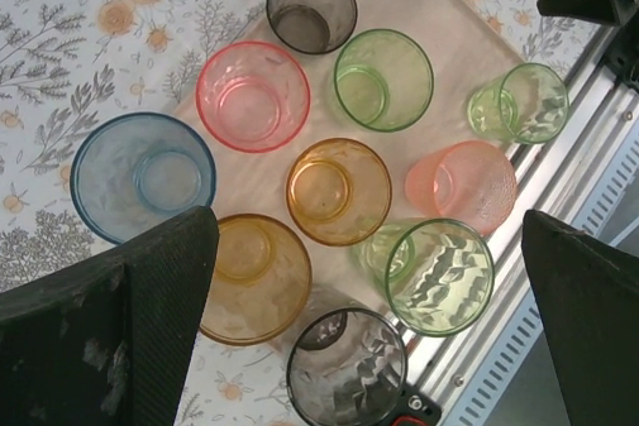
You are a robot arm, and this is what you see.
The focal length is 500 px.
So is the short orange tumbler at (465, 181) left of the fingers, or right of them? right
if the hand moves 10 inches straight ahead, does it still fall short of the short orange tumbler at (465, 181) no
